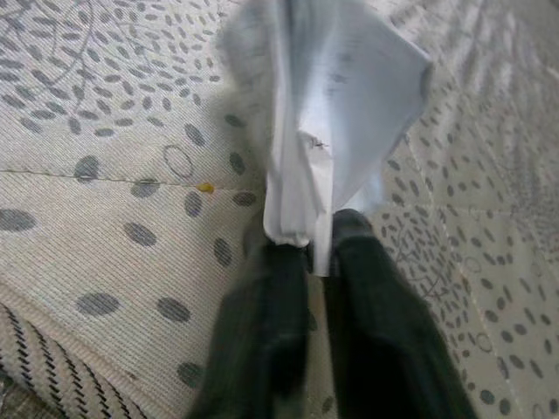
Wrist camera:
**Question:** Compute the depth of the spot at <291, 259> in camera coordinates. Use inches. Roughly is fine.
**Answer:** 3 inches

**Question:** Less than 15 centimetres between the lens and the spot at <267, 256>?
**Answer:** yep

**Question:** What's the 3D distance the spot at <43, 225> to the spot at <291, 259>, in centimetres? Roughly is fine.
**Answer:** 6 centimetres

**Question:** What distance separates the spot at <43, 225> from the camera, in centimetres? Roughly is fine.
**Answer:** 8 centimetres

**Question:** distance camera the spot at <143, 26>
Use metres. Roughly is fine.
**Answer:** 0.12 metres

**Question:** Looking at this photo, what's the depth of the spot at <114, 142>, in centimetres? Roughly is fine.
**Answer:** 10 centimetres

